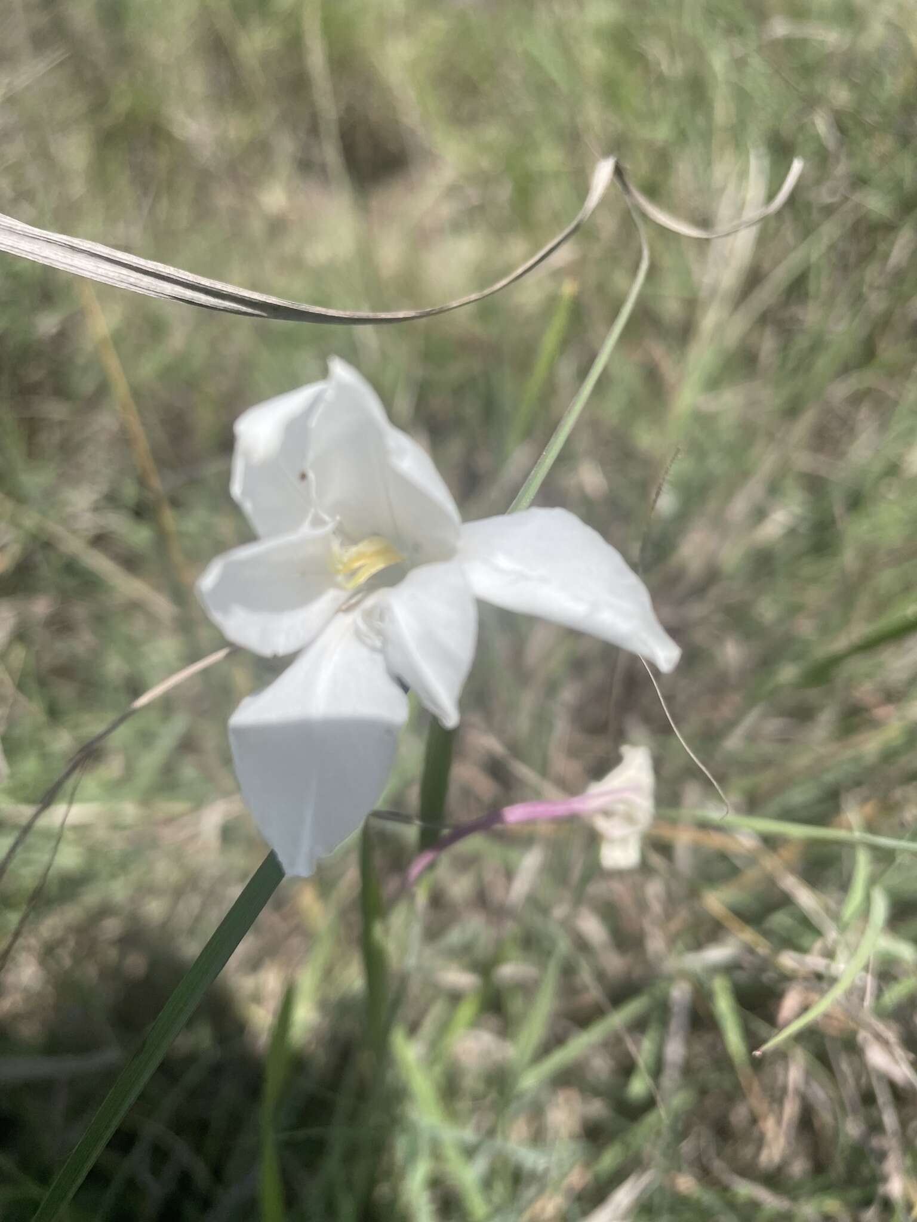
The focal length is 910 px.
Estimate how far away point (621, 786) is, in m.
0.168
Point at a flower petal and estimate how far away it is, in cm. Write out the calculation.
Position in the image: (317, 746)
Edges: (280, 863), (351, 616)
Size in pixels = √((351 − 280)² + (863 − 616)²) = 257 px
Real size ≈ 3.8 cm
Depth = focal length × real size ÷ size in pixels = 910 × 3.8 ÷ 257 = 13.5 cm
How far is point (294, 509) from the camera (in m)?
0.151
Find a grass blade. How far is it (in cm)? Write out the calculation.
Position in the image: (844, 977)
Edges: (758, 1056), (888, 901)
Size in pixels = √((888 − 758)² + (1056 − 901)²) = 202 px
Real size ≈ 3.4 cm
Depth = focal length × real size ÷ size in pixels = 910 × 3.4 ÷ 202 = 15.3 cm
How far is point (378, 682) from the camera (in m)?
0.143
